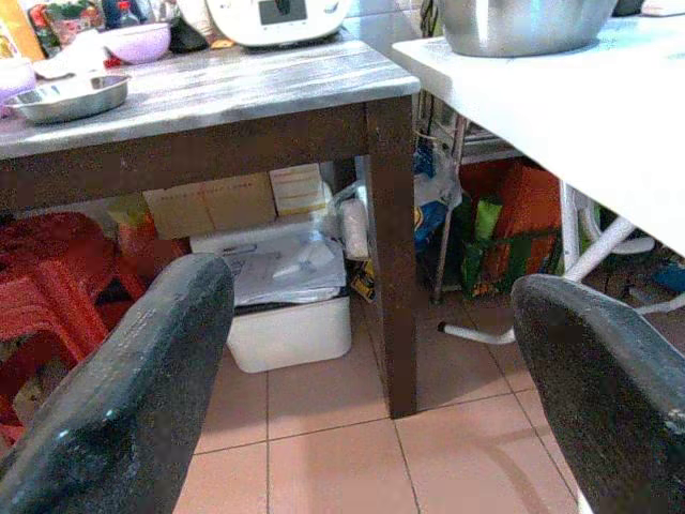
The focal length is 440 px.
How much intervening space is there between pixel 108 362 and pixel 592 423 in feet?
0.254

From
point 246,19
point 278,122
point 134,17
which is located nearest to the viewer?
point 278,122

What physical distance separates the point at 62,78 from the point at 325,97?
2.226ft

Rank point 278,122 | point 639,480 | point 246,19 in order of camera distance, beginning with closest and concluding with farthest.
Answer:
point 639,480 < point 278,122 < point 246,19

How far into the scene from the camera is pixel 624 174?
28.3 cm

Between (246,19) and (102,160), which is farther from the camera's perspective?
(246,19)

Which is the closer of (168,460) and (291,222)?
(168,460)

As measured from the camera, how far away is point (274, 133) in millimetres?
552

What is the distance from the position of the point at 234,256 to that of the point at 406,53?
617 mm

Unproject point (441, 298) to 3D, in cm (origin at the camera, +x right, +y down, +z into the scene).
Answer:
(27.7, 12.2, 125.9)

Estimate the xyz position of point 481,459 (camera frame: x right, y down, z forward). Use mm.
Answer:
(270, 406, 862)

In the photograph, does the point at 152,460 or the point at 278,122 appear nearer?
the point at 152,460

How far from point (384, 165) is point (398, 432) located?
23.83 inches

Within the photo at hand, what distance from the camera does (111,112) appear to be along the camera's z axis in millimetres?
559

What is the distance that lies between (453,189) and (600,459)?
0.862 m

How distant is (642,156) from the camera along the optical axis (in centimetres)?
27.5

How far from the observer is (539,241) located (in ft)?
3.513

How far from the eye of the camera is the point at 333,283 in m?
0.963

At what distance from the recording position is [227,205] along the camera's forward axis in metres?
1.087

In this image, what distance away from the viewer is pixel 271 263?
3.360 ft

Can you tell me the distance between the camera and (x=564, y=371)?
0.265 feet

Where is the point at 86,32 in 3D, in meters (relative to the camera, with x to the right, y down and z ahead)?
(-0.554, -0.477, 0.922)

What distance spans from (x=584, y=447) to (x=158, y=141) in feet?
1.861
